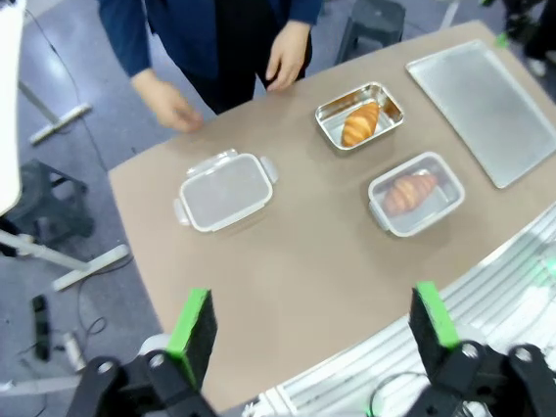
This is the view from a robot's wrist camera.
> If arms enter from the left and right edges of the photo and the nearer arm always does the grasp, should the left arm take the container at x=446, y=198?
a) no
b) yes
a
> Which side, right or left, should the arm veer to deliberately nudge the container at x=446, y=198?
a) right
b) left
a
